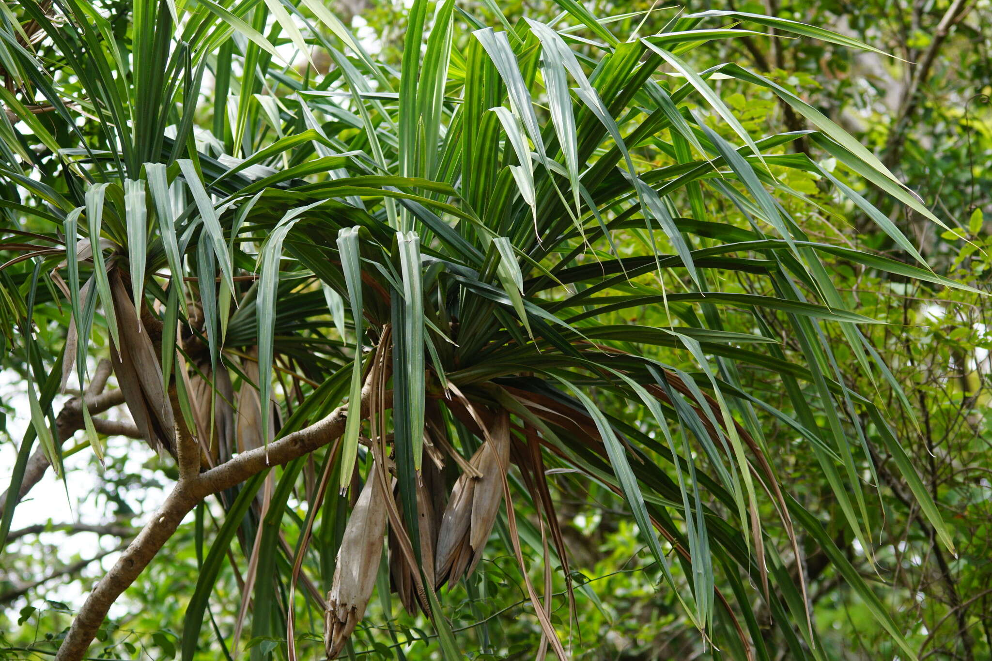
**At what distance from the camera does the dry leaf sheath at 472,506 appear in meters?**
I'd say 2.95 metres.

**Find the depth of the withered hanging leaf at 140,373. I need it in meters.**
Somewhere near 2.89 metres.

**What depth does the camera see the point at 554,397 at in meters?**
Roughly 3.15 metres from the viewpoint.

